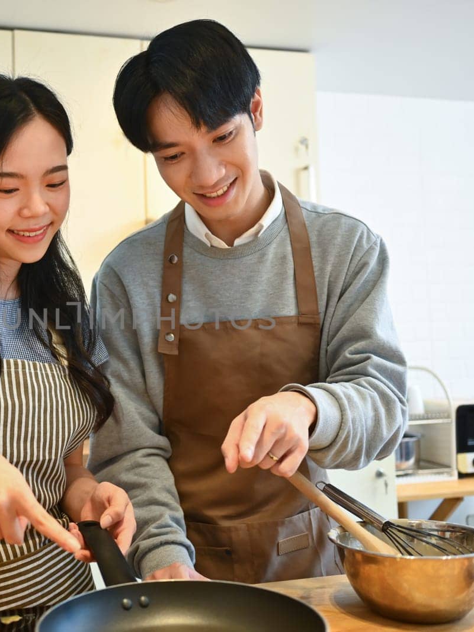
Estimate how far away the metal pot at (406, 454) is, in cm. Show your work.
Edges: (408, 431), (404, 471)
True size ≈ 15.4 cm
Apparent size = √((408 - 404)² + (471 - 431)²) = 40 px
Focal length ≈ 750 px
Depth = focal length · true size / apparent size = 750 · 15.4 / 40 = 288.8 cm
